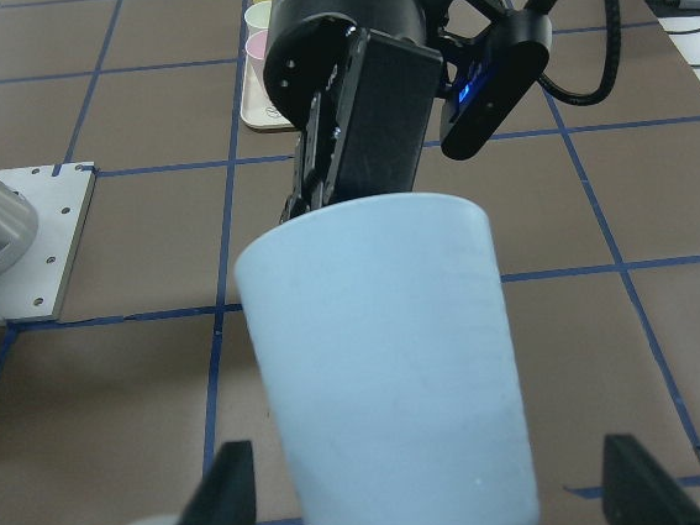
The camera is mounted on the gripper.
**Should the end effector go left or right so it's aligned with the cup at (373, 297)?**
Hmm, left.

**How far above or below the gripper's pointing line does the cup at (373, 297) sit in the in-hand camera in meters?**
0.045 m up relative to the gripper axis.

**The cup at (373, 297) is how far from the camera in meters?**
It's roughly 0.150 m from the lens.

